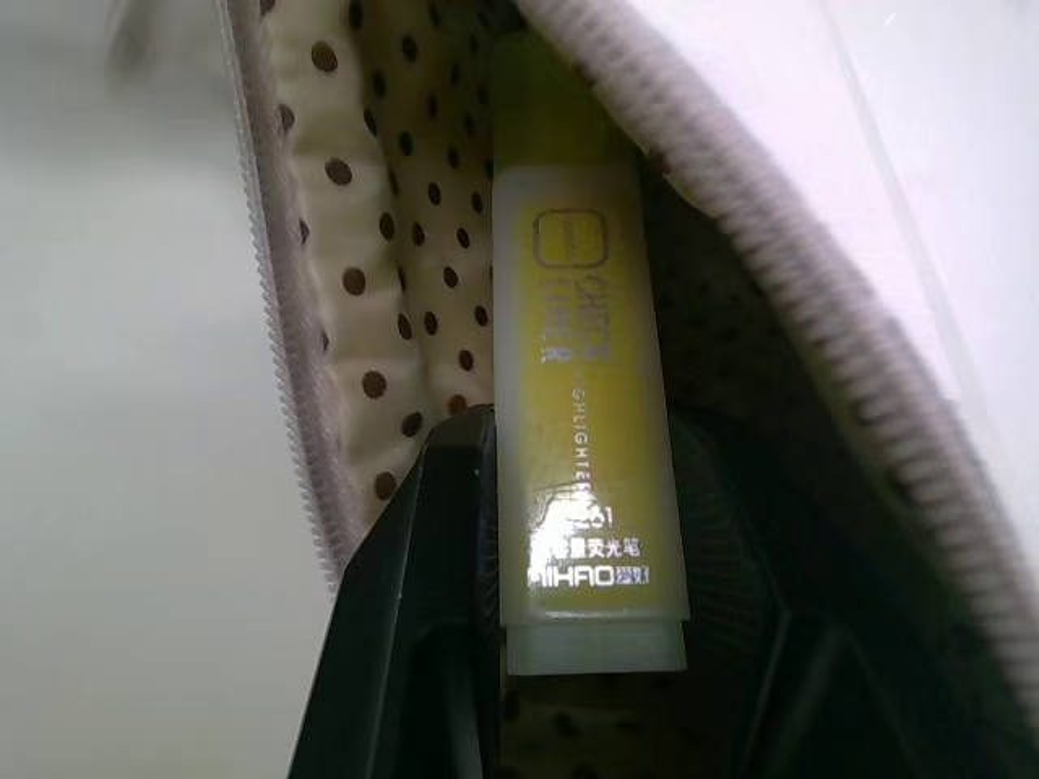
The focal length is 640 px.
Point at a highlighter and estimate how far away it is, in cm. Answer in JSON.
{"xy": [577, 375], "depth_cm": 8.4}
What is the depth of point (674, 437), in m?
0.084
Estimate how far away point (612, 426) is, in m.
0.082
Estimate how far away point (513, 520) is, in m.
0.077
